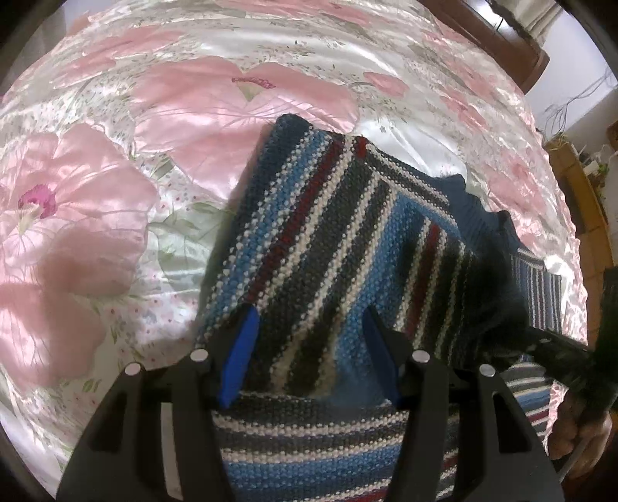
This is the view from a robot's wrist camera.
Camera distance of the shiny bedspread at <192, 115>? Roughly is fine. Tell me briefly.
Around 0.14 m.
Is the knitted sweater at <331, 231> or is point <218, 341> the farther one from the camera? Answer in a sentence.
The knitted sweater at <331, 231> lies farther out.
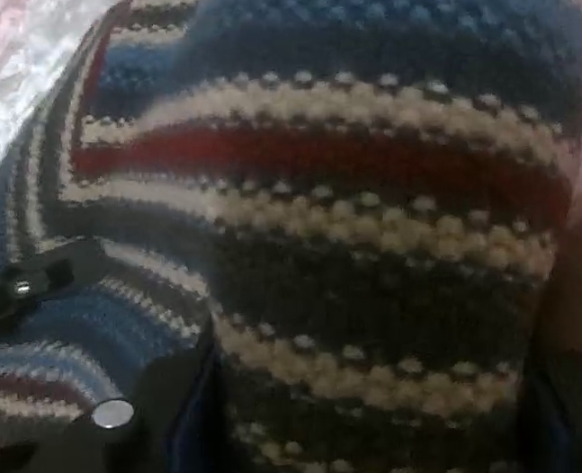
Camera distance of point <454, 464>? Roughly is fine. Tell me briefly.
Around 0.09 m.
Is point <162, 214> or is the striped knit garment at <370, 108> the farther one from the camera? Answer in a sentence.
Point <162, 214> lies farther out.
